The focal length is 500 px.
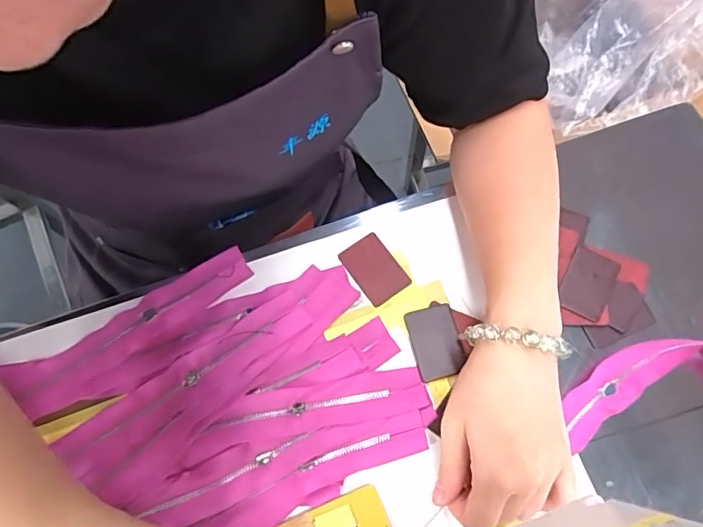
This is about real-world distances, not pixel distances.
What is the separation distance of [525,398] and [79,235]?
1.508 ft

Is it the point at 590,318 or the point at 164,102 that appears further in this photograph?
the point at 590,318

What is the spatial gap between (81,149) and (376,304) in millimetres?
213

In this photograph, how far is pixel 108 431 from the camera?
0.350 meters

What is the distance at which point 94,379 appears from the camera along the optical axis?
1.186 feet

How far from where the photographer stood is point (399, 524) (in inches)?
12.68

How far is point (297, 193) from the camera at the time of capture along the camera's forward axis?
1.563ft

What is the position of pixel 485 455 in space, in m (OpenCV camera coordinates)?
(0.076, 0.109, 0.277)

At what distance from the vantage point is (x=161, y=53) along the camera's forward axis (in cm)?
25.3

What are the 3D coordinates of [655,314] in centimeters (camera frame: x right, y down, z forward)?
(22.9, 3.9, 36.3)

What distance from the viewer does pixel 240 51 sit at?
259mm

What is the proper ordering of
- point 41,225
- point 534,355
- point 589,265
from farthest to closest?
1. point 41,225
2. point 589,265
3. point 534,355

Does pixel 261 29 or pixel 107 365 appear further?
pixel 107 365

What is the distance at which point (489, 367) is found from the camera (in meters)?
0.293

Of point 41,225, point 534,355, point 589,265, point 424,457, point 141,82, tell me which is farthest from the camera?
point 41,225

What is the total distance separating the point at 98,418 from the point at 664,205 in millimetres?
458

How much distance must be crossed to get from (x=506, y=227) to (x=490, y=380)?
99mm

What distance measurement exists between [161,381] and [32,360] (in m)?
0.096

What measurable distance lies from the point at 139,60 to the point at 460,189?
23.0cm

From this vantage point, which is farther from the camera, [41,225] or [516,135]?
[41,225]

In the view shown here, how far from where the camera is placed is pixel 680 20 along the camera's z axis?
56.2cm

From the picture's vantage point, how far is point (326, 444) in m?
0.332

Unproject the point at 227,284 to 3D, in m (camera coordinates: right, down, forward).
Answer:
(-0.093, 0.017, 0.381)
